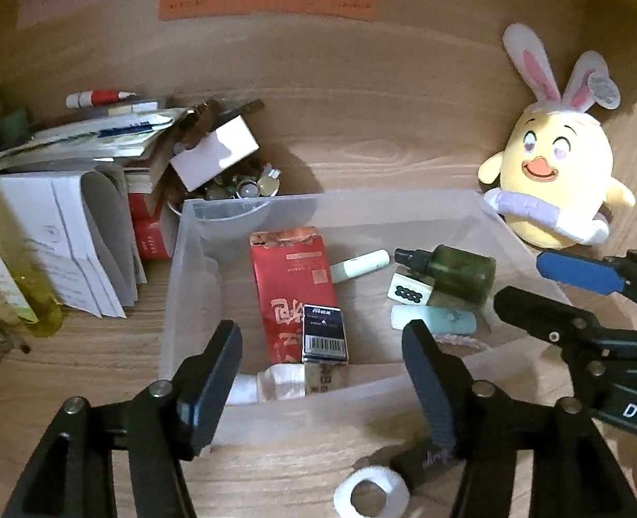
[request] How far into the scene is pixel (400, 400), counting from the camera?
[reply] 177 millimeters
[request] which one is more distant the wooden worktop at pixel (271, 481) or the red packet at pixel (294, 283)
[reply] The red packet
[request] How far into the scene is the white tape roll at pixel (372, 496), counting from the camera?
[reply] 152 millimeters
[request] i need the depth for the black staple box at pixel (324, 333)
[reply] 199 millimeters
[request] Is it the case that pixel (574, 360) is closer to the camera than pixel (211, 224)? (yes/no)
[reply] Yes
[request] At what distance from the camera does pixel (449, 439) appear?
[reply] 66 millimeters
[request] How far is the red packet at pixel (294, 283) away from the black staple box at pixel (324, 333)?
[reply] 46 millimeters
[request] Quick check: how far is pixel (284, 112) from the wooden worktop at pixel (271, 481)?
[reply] 322 millimeters
